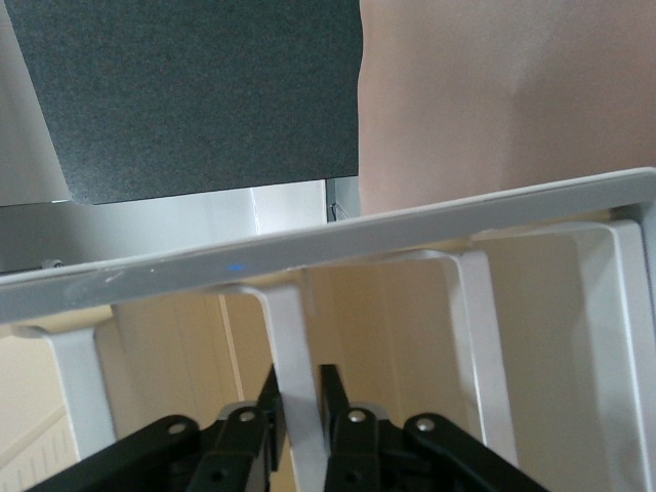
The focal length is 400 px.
Depth estimate for the spot at x=59, y=305, please.
about 11.5 cm
Which is farther out, the spot at x=201, y=431 or the spot at x=540, y=331?
the spot at x=540, y=331
The spot at x=338, y=400 closer than 6.8 cm to the lens?
no
If you measured from the camera, would the spot at x=516, y=103 or the spot at x=572, y=291 be closer?
the spot at x=572, y=291
How much distance separates the camera from the spot at x=543, y=209?
about 14.0 cm
